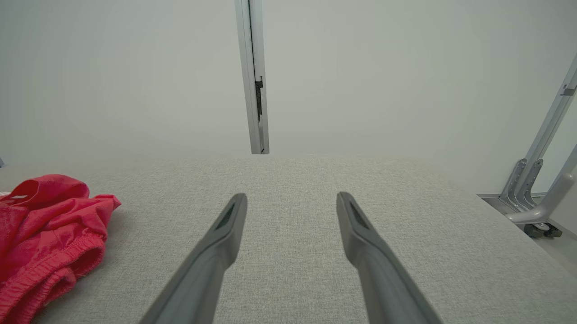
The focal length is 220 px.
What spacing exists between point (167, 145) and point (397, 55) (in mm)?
673

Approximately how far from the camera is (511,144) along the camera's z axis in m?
0.697

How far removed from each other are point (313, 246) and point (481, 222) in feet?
0.777

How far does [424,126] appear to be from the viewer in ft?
2.130

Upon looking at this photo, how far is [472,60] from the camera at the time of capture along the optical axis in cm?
57.2

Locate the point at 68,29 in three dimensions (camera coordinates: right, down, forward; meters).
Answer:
(-0.533, -0.325, 0.510)

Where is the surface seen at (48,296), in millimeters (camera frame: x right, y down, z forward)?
(-200, 114, 173)

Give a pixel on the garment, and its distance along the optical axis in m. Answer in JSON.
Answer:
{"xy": [41, 224], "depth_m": 0.199}

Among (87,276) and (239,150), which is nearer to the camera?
(87,276)

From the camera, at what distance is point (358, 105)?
0.610 m

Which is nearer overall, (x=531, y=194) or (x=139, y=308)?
(x=139, y=308)

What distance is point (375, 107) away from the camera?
61.6cm

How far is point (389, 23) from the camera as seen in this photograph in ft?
1.729

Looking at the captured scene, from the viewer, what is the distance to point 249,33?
0.534 metres

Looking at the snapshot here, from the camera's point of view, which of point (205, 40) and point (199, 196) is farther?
point (205, 40)

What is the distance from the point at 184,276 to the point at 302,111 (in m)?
0.578

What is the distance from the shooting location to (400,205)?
313 mm

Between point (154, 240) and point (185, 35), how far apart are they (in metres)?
0.493
